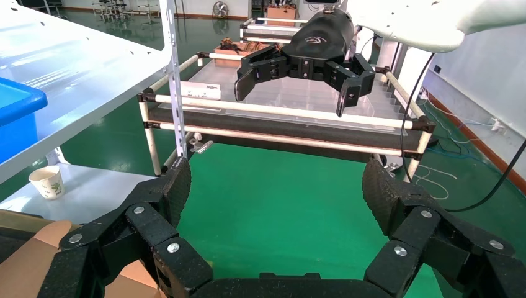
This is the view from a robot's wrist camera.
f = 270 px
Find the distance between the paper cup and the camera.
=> 77.4 cm.
